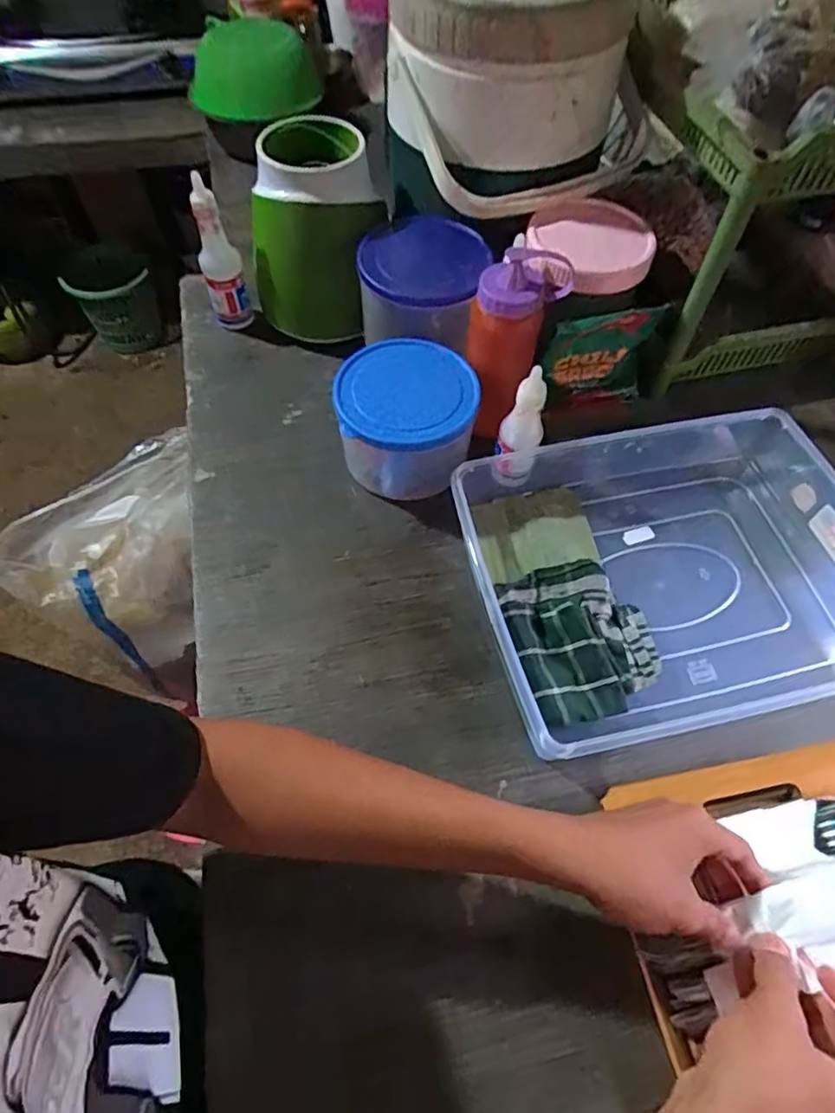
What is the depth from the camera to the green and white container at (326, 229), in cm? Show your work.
Opposite edges: (318, 115), (318, 346)
Real size across the line of sight ~ 26.5 cm
Size in pixels = 346 - 115 = 231 px
Focal length ~ 600 px
Distance from the camera = focal length * real size / size in pixels = 600 * 26.5 / 231 = 68.8 cm
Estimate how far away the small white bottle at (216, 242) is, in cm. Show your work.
Opposite edges: (191, 171), (242, 330)
Real size across the line of sight ~ 19.0 cm
Size in pixels = sqrt((242 - 191)**2 + (330 - 171)**2) = 167 px
Distance from the camera = focal length * real size / size in pixels = 600 * 19.0 / 167 = 68.3 cm
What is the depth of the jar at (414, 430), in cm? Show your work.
Opposite edges: (405, 339), (405, 502)
Real size across the line of sight ~ 16.6 cm
Size in pixels = 502 - 339 = 163 px
Distance from the camera = focal length * real size / size in pixels = 600 * 16.6 / 163 = 61.1 cm
